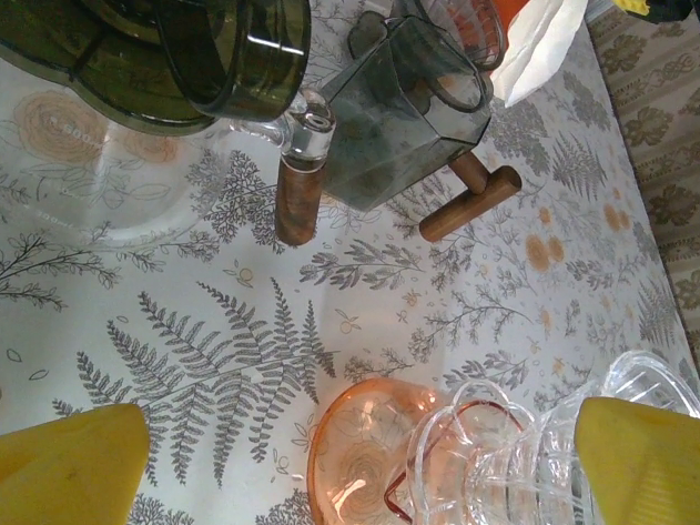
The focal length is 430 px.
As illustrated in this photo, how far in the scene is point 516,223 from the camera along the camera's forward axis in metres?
0.433

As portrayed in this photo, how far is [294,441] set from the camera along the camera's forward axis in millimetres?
239

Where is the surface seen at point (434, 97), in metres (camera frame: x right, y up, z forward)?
(0.046, 0.091, 0.237)

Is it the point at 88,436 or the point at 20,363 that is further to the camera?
the point at 20,363

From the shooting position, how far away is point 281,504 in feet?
0.740

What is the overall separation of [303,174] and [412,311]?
16.4cm

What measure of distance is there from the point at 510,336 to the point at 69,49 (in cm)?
36.2

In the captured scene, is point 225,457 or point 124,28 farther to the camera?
point 225,457

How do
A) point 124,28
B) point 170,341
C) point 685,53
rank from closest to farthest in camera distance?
point 124,28, point 170,341, point 685,53

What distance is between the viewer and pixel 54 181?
204mm

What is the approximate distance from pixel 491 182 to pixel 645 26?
0.698 m

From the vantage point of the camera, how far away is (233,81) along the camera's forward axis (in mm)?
74

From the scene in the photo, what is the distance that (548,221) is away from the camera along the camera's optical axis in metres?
0.473

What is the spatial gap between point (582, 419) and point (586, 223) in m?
0.506

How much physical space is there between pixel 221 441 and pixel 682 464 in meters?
0.200

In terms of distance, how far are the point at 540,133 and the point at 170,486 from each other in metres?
0.518

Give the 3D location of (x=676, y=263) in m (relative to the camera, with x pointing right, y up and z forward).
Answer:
(0.523, -0.002, 0.683)

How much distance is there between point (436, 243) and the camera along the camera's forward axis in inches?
13.90

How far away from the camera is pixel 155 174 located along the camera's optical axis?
0.765 feet

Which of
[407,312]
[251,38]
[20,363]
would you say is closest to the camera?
[251,38]

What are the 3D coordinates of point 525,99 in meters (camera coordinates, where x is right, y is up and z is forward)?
(0.213, 0.198, 0.520)

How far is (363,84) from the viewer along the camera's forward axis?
0.782ft

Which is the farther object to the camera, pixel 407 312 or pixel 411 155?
pixel 407 312
